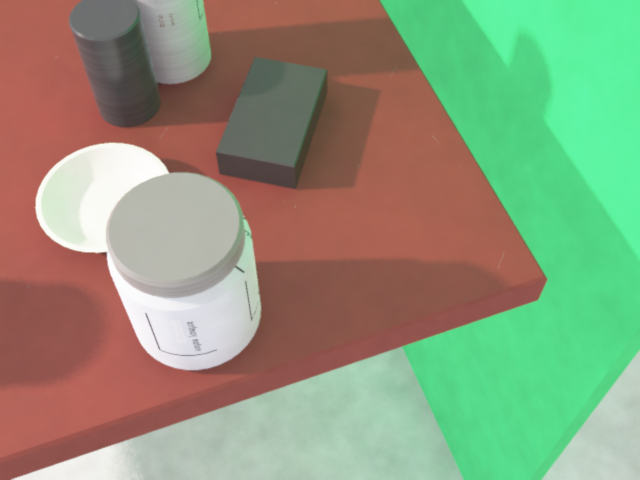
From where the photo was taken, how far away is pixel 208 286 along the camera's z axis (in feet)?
1.263

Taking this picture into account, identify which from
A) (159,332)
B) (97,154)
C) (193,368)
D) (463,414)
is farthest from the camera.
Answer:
(463,414)

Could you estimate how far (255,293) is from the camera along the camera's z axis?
43.6cm

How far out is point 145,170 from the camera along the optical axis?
1.696 feet

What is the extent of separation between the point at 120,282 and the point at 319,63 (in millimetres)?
258

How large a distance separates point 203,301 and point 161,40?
8.63 inches

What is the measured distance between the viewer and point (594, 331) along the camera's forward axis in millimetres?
662

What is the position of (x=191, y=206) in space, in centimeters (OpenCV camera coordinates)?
(-6.3, -1.6, 39.7)

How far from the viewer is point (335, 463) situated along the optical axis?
118.1 centimetres

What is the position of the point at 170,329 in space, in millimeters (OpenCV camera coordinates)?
(-75, 45, 406)

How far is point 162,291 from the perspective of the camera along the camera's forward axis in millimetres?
379

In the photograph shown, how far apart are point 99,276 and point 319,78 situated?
0.633 feet

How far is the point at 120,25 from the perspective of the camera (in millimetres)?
489

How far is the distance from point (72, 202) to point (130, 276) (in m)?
0.154

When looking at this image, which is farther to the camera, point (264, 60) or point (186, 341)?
point (264, 60)

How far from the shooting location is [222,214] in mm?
395

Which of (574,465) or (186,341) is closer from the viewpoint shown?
(186,341)
